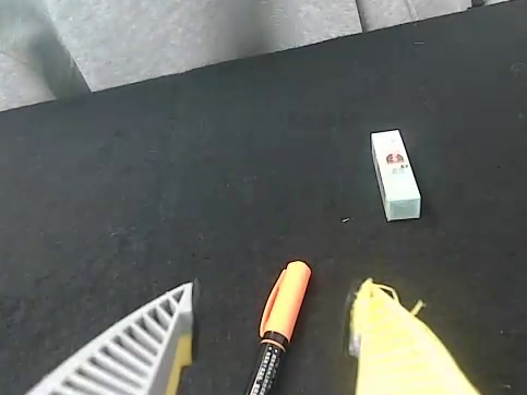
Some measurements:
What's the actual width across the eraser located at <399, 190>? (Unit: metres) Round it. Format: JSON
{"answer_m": 0.02}
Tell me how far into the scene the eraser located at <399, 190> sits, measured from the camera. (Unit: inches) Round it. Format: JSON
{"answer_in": 10}
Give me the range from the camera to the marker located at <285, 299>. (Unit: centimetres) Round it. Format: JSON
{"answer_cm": 23}
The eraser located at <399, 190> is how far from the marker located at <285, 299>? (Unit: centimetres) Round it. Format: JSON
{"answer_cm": 8}
